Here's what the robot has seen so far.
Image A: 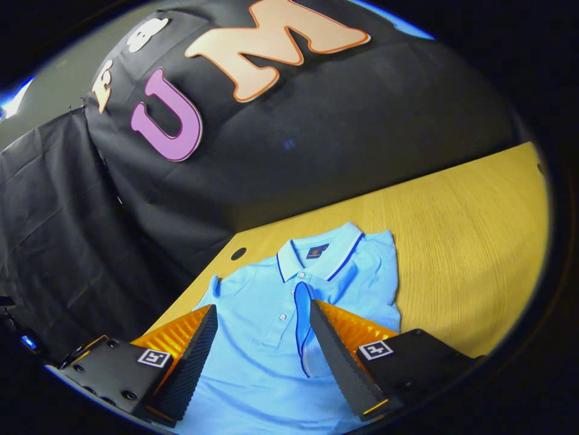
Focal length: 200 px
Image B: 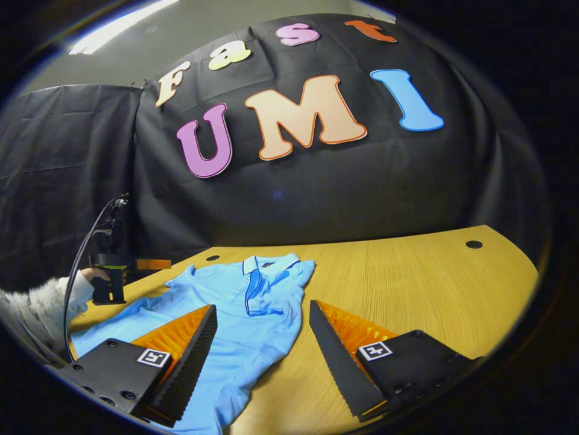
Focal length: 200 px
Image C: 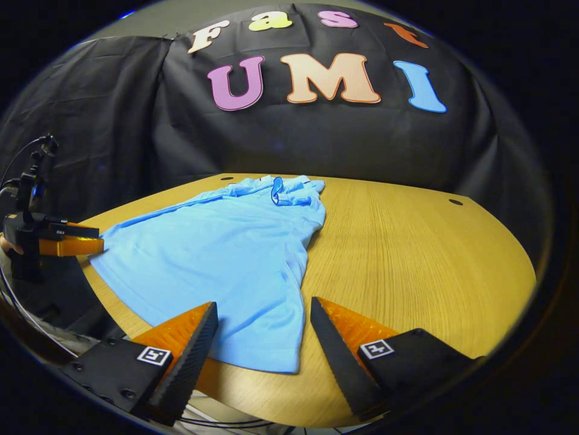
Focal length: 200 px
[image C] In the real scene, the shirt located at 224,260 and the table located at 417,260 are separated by 0.27 meters, point to point.
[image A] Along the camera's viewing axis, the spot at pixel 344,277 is 0.26 meters out.
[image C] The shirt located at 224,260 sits 0.23 meters from the camera.
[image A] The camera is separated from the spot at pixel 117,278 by 0.51 meters.
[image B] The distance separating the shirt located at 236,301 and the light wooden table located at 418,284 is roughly 0.37 meters.
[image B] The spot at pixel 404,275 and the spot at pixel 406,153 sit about 0.40 meters from each other.
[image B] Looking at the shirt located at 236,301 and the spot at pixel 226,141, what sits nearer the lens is the shirt located at 236,301.
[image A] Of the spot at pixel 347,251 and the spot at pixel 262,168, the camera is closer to the spot at pixel 347,251.
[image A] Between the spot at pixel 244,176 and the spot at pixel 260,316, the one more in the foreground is the spot at pixel 260,316.
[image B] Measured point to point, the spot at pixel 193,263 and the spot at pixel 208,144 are 0.53 meters apart.
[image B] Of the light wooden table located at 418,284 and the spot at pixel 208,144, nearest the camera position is the light wooden table located at 418,284.
